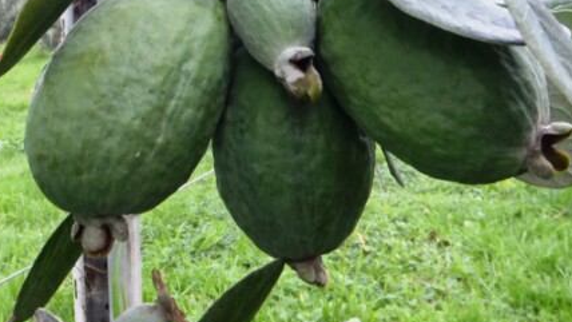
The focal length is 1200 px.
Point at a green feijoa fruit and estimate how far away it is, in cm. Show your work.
Position in the image: (433, 90)
Edges: (318, 18), (561, 167)
Apparent span = √((561 − 318)² + (167 − 18)²) = 285 px
Actual span ≈ 6.6 cm
Distance from the camera = focal length × actual span / apparent span = 1200 × 6.6 / 285 = 27.8 cm
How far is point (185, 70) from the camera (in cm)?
29.3
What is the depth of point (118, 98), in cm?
29.1
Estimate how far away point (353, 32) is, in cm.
28.6
